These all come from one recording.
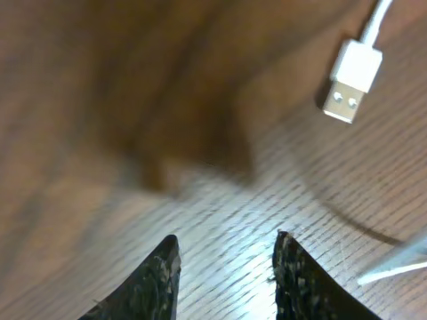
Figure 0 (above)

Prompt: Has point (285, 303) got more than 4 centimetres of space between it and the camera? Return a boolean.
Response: true

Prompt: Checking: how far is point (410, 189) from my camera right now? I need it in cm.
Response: 11.8

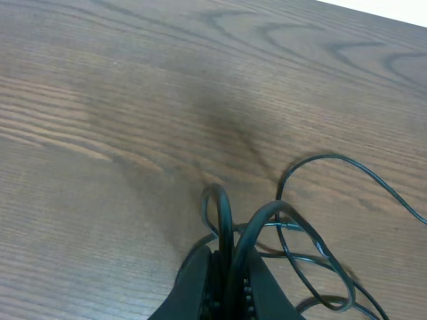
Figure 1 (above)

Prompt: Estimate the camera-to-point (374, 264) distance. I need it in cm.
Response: 32.0

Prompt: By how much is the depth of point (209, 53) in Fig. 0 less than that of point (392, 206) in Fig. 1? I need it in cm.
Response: 24.7

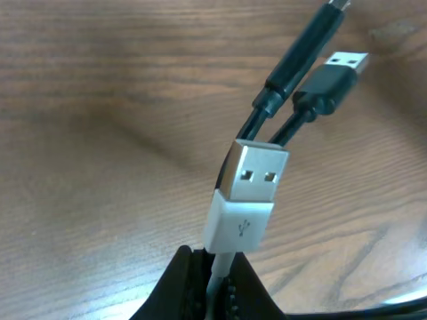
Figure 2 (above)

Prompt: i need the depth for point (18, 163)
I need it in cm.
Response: 21.7

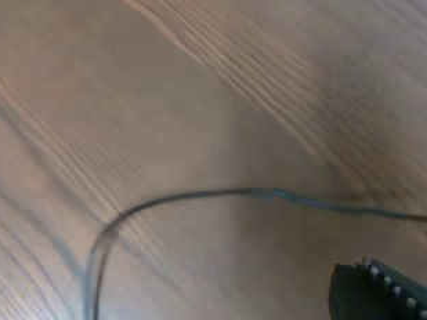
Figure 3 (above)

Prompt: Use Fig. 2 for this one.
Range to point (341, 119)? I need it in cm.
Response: 32.5

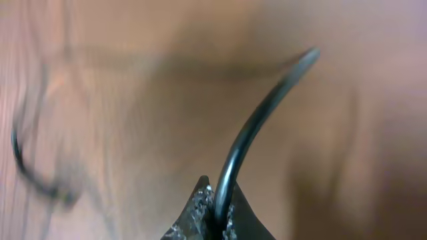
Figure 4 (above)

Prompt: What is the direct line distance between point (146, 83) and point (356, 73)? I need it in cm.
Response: 23.2

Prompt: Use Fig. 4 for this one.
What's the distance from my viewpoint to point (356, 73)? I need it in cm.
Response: 22.2

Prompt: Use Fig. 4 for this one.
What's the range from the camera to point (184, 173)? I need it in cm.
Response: 19.8

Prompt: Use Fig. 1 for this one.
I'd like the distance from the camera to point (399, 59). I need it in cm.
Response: 44.9

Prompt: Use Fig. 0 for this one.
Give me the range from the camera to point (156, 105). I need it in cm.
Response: 10.7

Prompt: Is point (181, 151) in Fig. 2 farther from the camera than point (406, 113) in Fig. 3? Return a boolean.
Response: false

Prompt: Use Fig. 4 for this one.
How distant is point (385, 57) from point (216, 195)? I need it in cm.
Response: 25.5

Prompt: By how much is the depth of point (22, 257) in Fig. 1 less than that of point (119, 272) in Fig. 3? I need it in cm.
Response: 11.4

